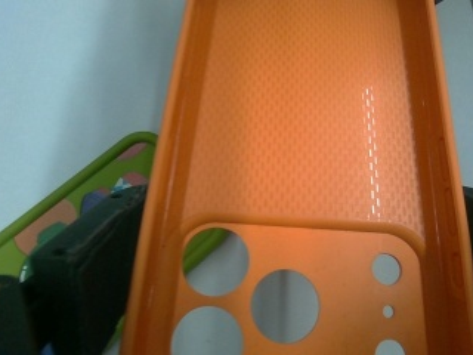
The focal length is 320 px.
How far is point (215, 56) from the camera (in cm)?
10.9
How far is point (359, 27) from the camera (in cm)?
11.3
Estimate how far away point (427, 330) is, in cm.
7.2
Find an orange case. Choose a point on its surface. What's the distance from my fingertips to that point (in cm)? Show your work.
Where the fingertips would meet: at (299, 195), depth ≈ 11.2 cm
Orange case: at (306, 161), depth ≈ 9.6 cm
Ahead = object depth - fingertip depth = 9.6 - 11.2 = -1.6 cm
Right of the fingertips ≈ 0.1 cm
Down from the fingertips ≈ -1.1 cm
Straight-line distance = √(ahead² + right² + down²) = √((-1.6)² + 0.1² + (-1.1)²) = 1.9 cm
